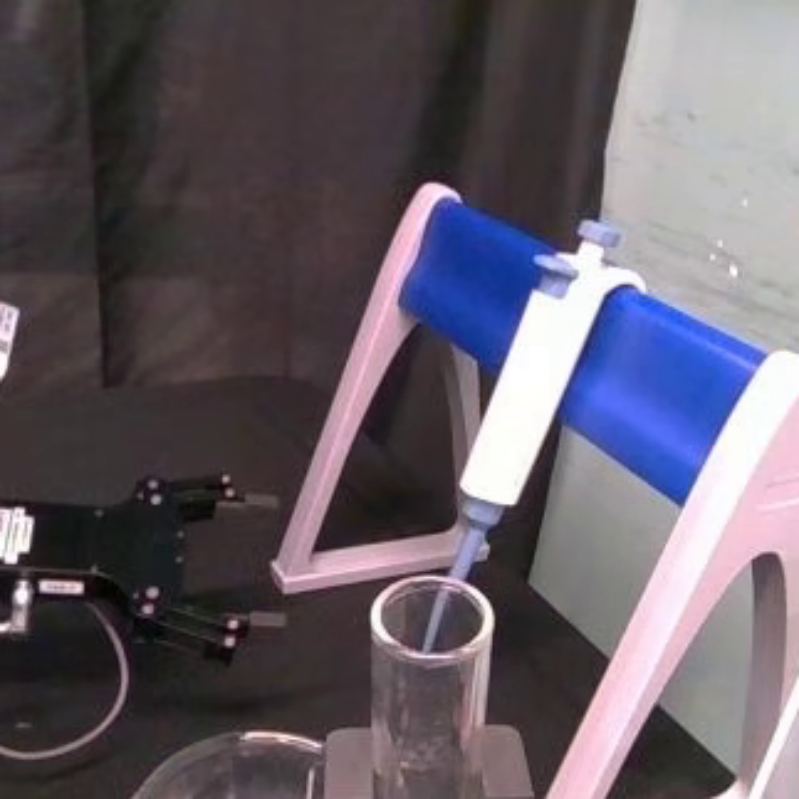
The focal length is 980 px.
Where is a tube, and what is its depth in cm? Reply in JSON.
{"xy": [426, 718], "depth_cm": 13.4}
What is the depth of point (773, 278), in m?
0.820
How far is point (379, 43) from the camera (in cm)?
86.6
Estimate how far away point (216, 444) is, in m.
0.840
